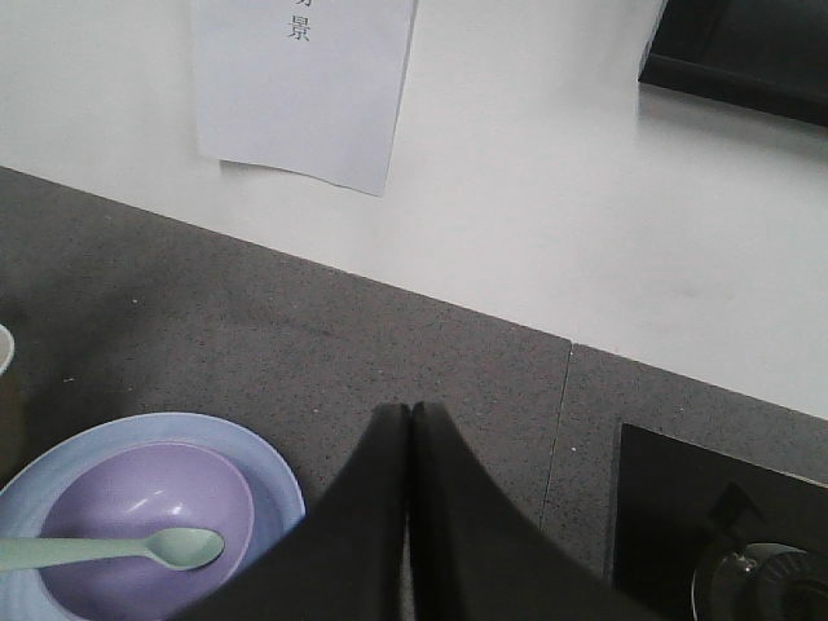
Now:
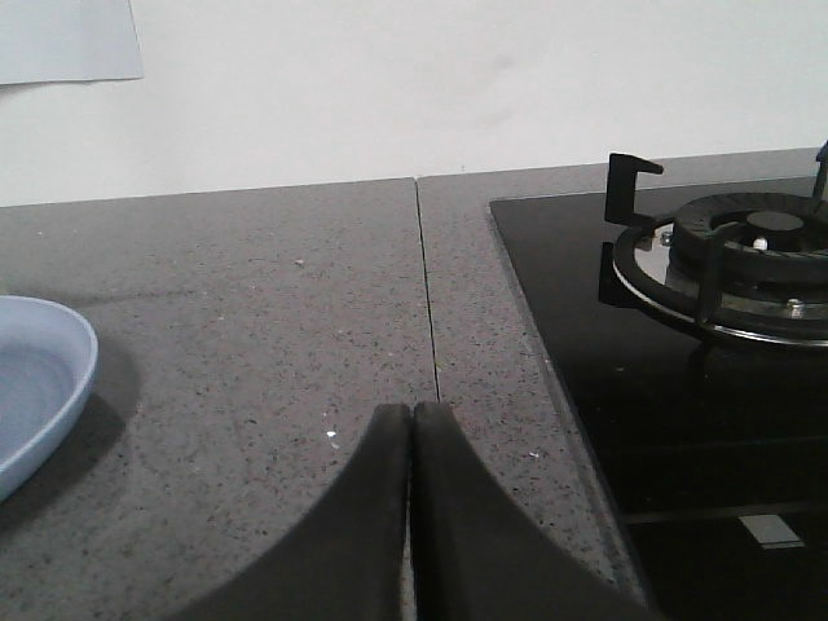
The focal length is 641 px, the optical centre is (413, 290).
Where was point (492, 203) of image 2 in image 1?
[624, 425]
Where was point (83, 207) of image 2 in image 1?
[303, 269]
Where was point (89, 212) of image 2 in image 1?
[307, 281]
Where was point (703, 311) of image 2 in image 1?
out of view
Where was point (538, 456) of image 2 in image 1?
out of view
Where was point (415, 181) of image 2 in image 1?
[571, 346]
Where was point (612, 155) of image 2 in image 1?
[733, 480]
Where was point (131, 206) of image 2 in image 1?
[339, 284]
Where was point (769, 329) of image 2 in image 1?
out of view
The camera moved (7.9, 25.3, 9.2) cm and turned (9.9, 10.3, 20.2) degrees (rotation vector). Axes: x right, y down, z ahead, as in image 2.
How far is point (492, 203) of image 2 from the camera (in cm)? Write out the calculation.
Match in image 1: (624, 425)
Lens distortion: small
With the camera's turn undone = (624, 425) rotated by (-9.9, -10.3, -20.2) degrees = (562, 472)
Parallax in y = 472 − 203 = 269 px
Pixels from centre = 472 − 290 = 182 px
Depth = (focal length × move down − pixels from centre × move ahead) ÷ parallax = (641 × 25.3 − 182 × 9.2) ÷ 269 = (16217.3 − 1674.4) ÷ 269 = 14542.9 ÷ 269 = 54.1 cm
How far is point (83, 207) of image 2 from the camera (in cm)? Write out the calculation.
Match in image 1: (303, 269)
Lens distortion: small
With the camera's turn undone = (303, 269) rotated by (-9.9, -10.3, -20.2) degrees = (198, 443)
Parallax in y = 443 − 207 = 236 px
Pixels from centre = 443 − 290 = 153 px
Depth = (focal length × move down − pixels from centre × move ahead) ÷ parallax = (641 × 25.3 − 153 × 9.2) ÷ 236 = (16217.3 − 1407.6) ÷ 236 = 14809.7 ÷ 236 = 62.8 cm
